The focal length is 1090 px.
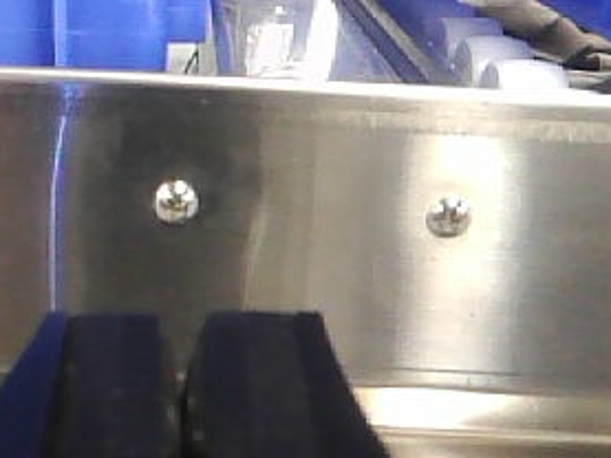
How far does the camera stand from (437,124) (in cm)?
23.3

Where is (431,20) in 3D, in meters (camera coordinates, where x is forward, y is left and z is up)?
(0.364, -0.042, 0.069)

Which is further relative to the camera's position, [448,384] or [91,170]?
[448,384]

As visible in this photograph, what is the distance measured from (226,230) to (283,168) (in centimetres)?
1.8

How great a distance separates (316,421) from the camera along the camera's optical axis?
9.6 centimetres

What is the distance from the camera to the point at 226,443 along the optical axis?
0.09 m

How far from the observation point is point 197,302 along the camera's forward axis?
0.779 ft

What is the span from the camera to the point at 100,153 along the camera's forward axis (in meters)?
0.22

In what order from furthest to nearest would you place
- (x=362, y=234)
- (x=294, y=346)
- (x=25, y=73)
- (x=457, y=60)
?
1. (x=457, y=60)
2. (x=362, y=234)
3. (x=25, y=73)
4. (x=294, y=346)

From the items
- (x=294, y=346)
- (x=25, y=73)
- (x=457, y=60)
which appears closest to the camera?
(x=294, y=346)

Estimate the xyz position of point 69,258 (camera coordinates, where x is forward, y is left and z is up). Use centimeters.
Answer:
(22.9, 5.0, -0.7)

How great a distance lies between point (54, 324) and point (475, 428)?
162 mm

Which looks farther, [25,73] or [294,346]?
[25,73]

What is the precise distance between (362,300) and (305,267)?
1.5 centimetres

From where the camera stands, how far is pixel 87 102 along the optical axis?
218 mm

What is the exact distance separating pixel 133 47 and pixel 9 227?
2.21 inches

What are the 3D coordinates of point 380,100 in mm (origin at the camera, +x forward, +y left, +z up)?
(230, -16, 27)

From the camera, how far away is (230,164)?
22.8cm

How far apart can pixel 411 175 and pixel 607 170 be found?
0.04 meters

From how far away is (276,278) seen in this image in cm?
23.8

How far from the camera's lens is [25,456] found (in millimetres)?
88

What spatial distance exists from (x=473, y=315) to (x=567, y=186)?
1.35 inches

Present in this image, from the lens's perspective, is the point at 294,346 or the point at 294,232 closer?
the point at 294,346
